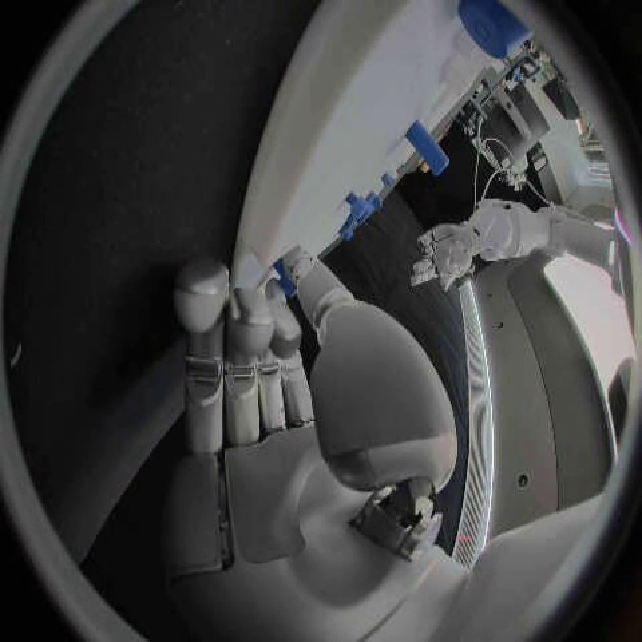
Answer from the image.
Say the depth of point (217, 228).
70 millimetres

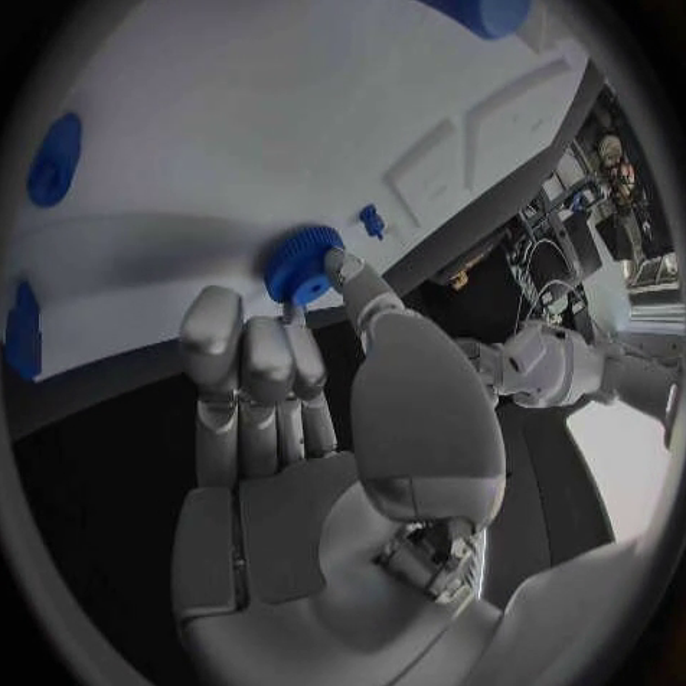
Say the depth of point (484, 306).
2295 millimetres

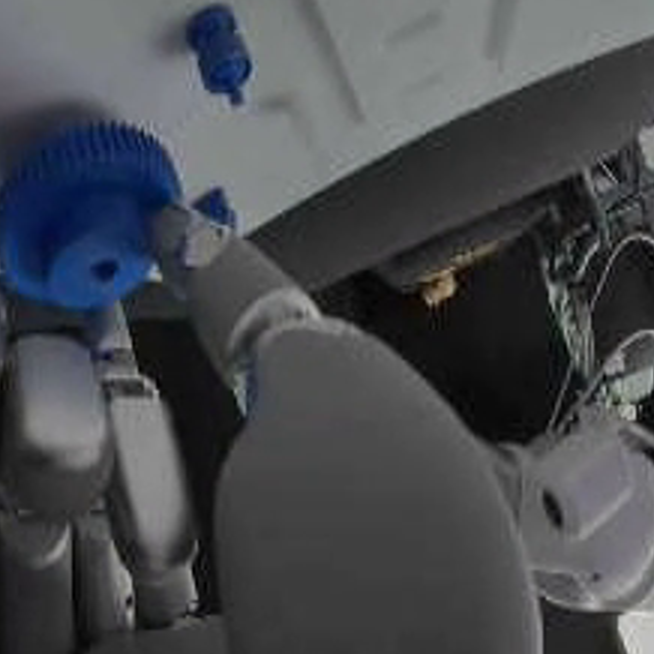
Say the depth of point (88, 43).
78 millimetres

